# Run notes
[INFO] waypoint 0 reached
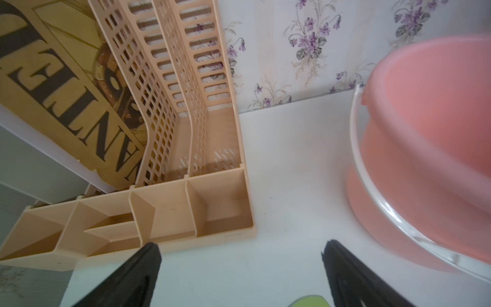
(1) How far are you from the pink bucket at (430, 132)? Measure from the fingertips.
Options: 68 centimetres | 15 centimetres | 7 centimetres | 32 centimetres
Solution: 32 centimetres
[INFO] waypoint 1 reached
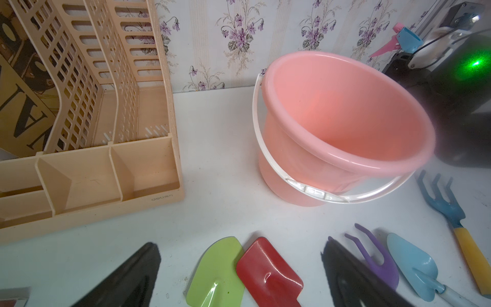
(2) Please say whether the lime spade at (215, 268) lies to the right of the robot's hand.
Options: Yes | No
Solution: No
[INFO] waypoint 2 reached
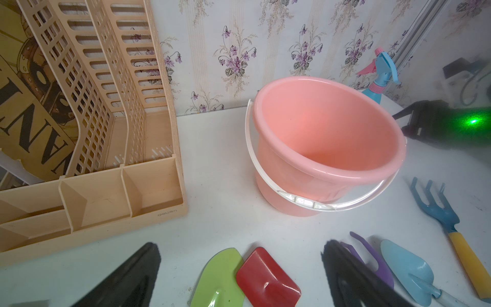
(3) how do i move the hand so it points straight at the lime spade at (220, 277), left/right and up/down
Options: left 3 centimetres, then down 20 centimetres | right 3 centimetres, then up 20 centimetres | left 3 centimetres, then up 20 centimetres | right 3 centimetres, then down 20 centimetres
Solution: left 3 centimetres, then down 20 centimetres
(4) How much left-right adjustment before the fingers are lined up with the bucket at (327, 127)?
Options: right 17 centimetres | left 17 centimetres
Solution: right 17 centimetres
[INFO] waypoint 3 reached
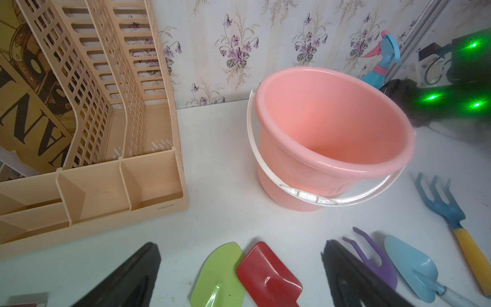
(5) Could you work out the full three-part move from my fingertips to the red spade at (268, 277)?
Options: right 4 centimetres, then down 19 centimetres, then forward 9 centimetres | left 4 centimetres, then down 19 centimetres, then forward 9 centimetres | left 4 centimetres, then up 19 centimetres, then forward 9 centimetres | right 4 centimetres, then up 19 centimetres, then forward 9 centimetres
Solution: right 4 centimetres, then down 19 centimetres, then forward 9 centimetres
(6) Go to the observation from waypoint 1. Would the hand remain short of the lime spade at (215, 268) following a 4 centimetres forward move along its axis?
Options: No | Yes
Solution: Yes
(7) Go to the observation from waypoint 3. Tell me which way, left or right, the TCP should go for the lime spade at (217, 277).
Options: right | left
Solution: left
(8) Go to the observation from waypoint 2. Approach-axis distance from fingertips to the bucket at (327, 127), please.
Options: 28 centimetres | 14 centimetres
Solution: 28 centimetres
